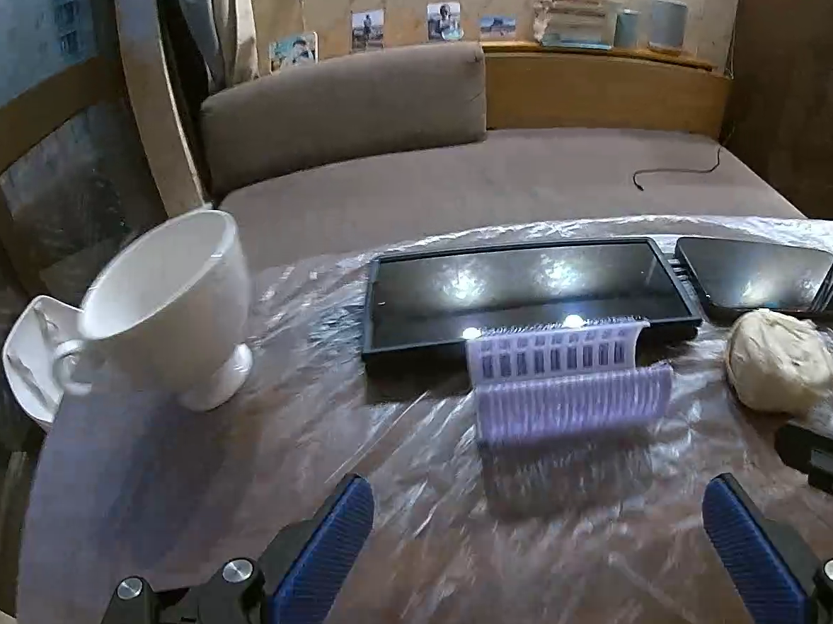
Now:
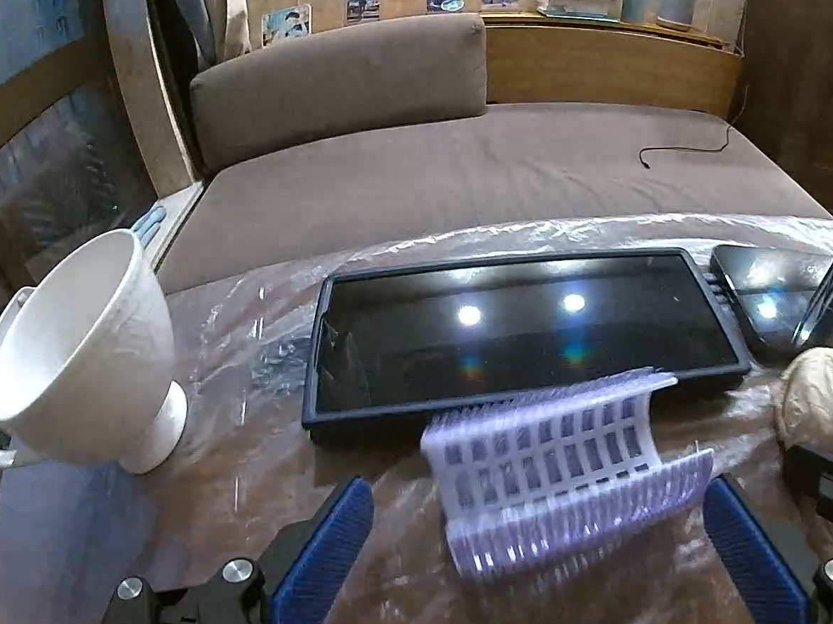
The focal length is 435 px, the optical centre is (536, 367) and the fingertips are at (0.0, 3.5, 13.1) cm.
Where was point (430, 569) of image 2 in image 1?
[456, 459]
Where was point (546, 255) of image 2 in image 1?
[542, 243]
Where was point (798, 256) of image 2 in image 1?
[754, 246]
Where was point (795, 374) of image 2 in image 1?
[738, 330]
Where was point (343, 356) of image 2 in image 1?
[390, 313]
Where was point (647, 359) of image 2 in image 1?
[624, 313]
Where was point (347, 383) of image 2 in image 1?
[395, 330]
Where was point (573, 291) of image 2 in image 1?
[564, 269]
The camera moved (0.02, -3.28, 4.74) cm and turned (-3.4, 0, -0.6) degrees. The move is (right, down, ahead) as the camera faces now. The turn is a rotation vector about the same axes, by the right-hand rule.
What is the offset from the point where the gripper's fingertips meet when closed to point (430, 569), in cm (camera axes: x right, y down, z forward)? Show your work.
Match in image 1: (456, 459)
Lens distortion: too large to triangulate
Depth ≈ 11.2 cm
Right of the camera ≈ -3.0 cm
Down from the camera ≈ 5.8 cm
From the fingertips = (right, down, depth) - fingertips = (-3.0, 5.8, 11.2) - (0.0, 3.5, 13.1) = (-3.0, 2.3, -1.9) cm
If I closed now, would that point be between the fingertips? maybe
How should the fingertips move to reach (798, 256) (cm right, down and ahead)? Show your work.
Match in image 1: (754, 246)
Lens distortion: too large to triangulate
Depth ≈ 20.5 cm
Right of the camera ≈ 14.6 cm
Down from the camera ≈ -6.2 cm
From the fingertips = (right, down, depth) - fingertips = (14.6, -6.2, 20.5) - (0.0, 3.5, 13.1) = (14.6, -9.7, 7.4) cm
If I closed now, would that point be between the fingertips? no
